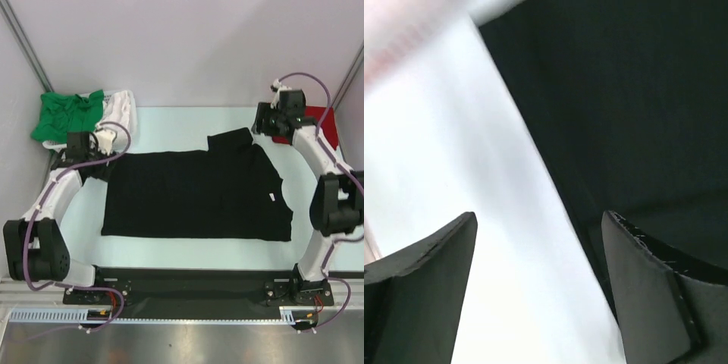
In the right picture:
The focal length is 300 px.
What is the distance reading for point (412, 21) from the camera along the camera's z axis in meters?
0.235

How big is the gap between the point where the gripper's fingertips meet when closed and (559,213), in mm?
116

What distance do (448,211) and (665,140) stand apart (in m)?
0.206

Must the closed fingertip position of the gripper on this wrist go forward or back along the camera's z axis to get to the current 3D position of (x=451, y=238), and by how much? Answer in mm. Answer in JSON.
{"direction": "back", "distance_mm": 43}

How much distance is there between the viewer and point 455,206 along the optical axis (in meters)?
0.283

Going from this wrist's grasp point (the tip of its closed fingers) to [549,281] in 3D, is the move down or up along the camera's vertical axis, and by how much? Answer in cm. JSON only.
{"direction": "down", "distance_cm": 7.6}

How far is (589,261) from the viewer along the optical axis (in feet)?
0.860

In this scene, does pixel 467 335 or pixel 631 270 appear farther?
pixel 467 335

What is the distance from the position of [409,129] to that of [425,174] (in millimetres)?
46

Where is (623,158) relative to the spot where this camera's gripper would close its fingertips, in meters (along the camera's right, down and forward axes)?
(0.069, -0.037, 0.094)

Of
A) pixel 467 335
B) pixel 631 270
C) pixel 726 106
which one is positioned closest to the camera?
pixel 631 270

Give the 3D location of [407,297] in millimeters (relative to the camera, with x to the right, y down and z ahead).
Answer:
(-34, 29, 71)

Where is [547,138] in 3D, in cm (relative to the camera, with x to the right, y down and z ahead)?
(0.1, -3.8, 25.5)

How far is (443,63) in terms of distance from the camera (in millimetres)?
262

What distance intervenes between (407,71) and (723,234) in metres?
0.311

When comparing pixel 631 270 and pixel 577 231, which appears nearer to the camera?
pixel 631 270

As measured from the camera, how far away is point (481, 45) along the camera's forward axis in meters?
0.253

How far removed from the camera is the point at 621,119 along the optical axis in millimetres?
239

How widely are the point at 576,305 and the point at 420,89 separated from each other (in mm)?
248

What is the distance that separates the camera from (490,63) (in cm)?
25.4

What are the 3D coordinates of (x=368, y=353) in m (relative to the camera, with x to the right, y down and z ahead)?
(-0.038, 0.036, 0.061)

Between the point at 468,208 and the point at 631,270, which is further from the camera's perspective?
the point at 468,208

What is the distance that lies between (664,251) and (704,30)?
20.0 cm

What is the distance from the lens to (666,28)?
8.75 inches

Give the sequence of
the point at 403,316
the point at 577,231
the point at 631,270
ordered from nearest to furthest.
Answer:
the point at 403,316, the point at 631,270, the point at 577,231

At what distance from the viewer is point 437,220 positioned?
29.0 cm

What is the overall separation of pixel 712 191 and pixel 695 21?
128mm
